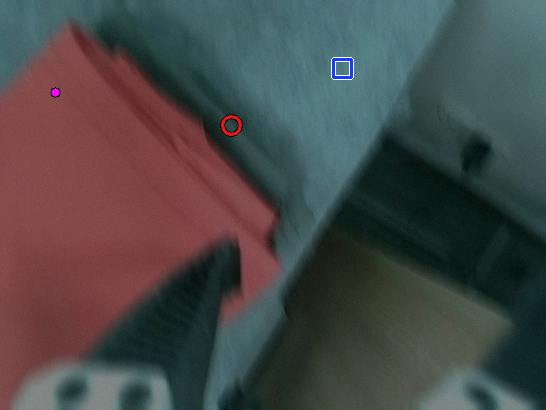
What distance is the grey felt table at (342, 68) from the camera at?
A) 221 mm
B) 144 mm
A)
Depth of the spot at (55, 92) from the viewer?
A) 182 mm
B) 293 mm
A)
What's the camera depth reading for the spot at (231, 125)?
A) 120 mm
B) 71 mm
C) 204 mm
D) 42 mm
C)
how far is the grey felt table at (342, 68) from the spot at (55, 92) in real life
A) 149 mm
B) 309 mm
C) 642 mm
A)
